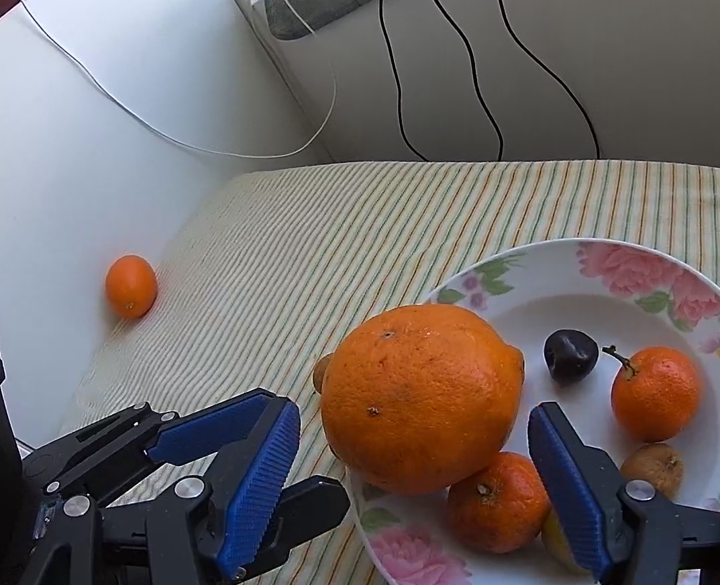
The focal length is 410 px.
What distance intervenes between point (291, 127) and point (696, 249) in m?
0.562

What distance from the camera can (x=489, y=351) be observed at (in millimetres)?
122

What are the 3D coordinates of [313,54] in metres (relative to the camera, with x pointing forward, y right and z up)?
(0.478, -0.069, 0.312)

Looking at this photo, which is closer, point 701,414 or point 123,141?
point 701,414

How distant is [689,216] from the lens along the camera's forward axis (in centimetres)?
18.1

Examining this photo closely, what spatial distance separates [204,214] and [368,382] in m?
0.434

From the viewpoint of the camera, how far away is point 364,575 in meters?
0.152

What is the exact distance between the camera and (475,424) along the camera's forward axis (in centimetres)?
11.2

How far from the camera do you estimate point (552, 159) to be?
423 mm

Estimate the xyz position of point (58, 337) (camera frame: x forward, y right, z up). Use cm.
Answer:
(38.4, -35.4, -4.9)

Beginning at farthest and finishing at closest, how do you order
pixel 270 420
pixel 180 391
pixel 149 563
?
1. pixel 180 391
2. pixel 270 420
3. pixel 149 563

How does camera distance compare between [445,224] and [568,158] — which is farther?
[568,158]

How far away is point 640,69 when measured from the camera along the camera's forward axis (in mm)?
280

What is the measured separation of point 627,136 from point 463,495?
16.11 inches

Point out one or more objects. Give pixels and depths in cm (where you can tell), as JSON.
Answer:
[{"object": "brownish fruit", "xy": [653, 467], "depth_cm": 10.5}, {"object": "stemmed mandarin", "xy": [655, 394], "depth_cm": 11.3}, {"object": "small orange", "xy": [131, 286], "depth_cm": 39.4}, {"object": "dark cherry", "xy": [571, 355], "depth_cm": 15.3}, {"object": "yellow fruit", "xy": [557, 538]}, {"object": "big orange", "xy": [422, 400], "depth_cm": 11.4}]

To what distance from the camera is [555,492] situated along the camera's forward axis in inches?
3.28

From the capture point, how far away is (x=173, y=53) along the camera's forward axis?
0.425 m

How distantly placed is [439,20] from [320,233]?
253 millimetres
